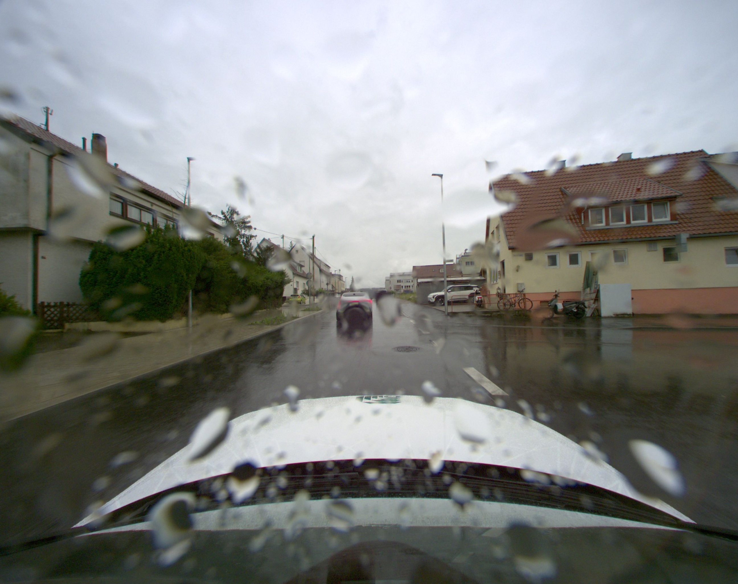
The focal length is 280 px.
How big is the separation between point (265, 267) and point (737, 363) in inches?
1132

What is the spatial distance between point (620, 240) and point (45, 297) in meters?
25.7

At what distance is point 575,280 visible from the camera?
15.0 meters

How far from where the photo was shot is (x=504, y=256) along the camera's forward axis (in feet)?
57.8

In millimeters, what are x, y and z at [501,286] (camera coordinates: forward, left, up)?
(18463, -8539, 239)

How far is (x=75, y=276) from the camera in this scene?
1152 cm

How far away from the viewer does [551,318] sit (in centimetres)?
1323

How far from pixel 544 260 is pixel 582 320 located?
3936mm

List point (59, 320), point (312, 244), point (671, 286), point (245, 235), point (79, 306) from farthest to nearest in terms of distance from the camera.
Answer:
point (312, 244)
point (245, 235)
point (671, 286)
point (79, 306)
point (59, 320)

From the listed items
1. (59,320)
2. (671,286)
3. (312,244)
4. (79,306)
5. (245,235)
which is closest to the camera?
(59,320)

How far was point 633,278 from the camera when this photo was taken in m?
14.4

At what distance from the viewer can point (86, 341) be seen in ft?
34.4

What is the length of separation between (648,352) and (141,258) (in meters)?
23.9

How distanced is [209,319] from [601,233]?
21.5 meters

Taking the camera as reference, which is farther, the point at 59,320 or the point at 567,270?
the point at 567,270

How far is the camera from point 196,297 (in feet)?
47.0

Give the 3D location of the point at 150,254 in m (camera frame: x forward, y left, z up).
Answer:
(11.17, 9.05, 1.43)

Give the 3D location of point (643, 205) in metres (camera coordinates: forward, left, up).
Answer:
(15.08, -14.70, 4.55)

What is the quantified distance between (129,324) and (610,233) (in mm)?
22938

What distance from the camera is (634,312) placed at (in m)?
14.2

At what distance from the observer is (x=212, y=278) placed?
13.9m

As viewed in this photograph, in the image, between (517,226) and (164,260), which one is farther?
(517,226)

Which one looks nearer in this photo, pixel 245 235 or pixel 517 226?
pixel 517 226
